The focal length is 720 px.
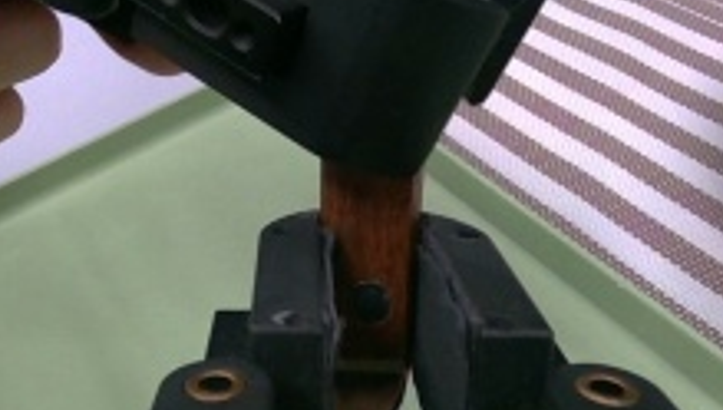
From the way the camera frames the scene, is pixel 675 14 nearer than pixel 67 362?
No

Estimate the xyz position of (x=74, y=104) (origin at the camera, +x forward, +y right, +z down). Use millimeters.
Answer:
(342, -142, -50)

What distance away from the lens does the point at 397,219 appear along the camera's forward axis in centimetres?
8.6

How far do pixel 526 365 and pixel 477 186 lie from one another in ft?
0.621

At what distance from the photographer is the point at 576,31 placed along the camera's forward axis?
338 mm

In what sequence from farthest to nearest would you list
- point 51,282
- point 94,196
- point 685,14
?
point 685,14 > point 94,196 > point 51,282

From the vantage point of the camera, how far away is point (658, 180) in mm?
266

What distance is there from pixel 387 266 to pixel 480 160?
202 mm

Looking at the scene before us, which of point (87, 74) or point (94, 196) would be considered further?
point (87, 74)

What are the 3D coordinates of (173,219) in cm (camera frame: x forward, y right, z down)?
(27.3, -7.4, 0.6)

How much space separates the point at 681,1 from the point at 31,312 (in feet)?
1.023

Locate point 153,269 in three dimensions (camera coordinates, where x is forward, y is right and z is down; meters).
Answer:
(0.256, -0.076, 0.024)

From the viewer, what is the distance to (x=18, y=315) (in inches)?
9.71

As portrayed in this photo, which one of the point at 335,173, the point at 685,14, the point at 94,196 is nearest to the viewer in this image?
the point at 335,173

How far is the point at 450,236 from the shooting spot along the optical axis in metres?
0.090

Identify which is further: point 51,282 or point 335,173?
point 51,282

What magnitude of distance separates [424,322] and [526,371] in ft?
0.061

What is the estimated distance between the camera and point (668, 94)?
29.9 cm

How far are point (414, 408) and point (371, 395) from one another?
124mm

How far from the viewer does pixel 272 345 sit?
0.068 metres

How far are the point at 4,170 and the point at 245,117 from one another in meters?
0.113

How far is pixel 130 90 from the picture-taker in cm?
34.5

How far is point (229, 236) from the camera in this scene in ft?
0.865
